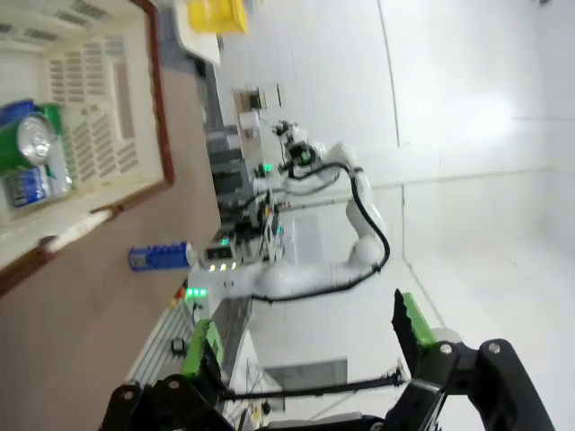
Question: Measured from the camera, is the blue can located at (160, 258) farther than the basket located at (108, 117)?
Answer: yes

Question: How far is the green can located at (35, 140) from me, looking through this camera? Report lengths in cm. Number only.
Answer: 23

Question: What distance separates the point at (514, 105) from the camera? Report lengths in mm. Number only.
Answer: 3691

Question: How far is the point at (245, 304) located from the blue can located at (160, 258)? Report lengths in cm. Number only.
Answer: 411

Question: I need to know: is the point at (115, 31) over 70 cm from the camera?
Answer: no

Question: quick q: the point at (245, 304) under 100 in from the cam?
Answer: no

